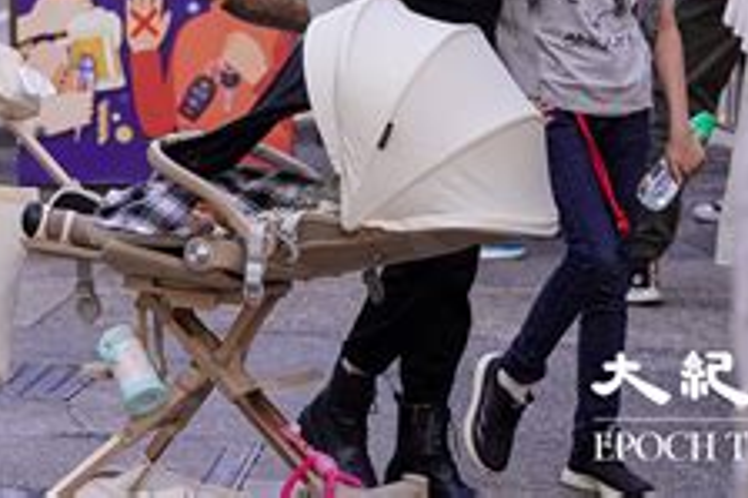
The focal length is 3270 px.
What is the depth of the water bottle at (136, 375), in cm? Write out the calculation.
Edge pixels: (111, 326), (152, 410)
True size ≈ 18.8 cm
Size in the image = √((152 - 111)² + (410 - 326)²) = 93 px
Depth = focal length × true size / size in the image = 3270 × 18.8 / 93 = 661.0 cm
